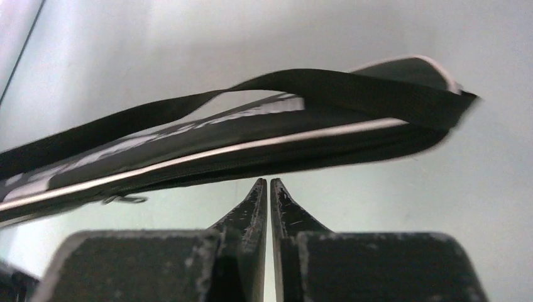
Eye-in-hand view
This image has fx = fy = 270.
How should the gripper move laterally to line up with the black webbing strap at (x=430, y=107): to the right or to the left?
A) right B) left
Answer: A)
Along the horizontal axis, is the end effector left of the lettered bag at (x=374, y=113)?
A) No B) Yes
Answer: B)
